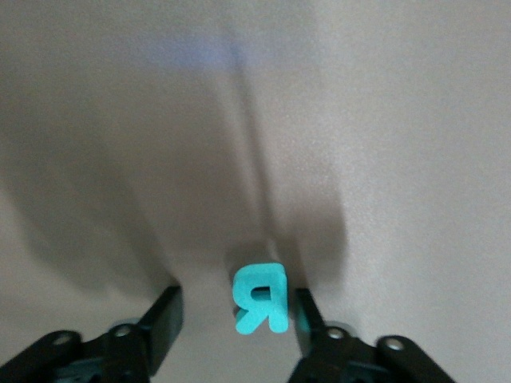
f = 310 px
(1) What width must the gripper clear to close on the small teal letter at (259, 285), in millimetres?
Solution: Approximately 24 millimetres.
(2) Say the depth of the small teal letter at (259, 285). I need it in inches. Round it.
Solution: Looks like 5 inches.
